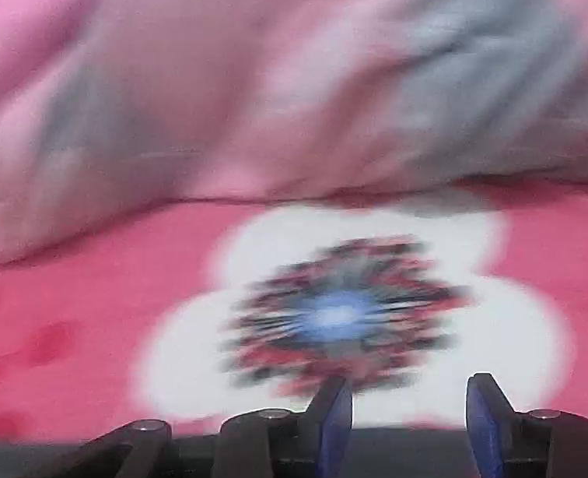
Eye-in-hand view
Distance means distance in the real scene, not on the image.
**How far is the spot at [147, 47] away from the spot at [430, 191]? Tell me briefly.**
Roughly 246 millimetres in a straight line.

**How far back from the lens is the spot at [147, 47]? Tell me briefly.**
Depth: 433 millimetres.

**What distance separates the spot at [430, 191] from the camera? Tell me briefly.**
Roughly 380 millimetres.

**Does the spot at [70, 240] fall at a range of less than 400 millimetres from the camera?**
No

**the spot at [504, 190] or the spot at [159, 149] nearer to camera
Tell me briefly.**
It looks like the spot at [504, 190] is nearer.

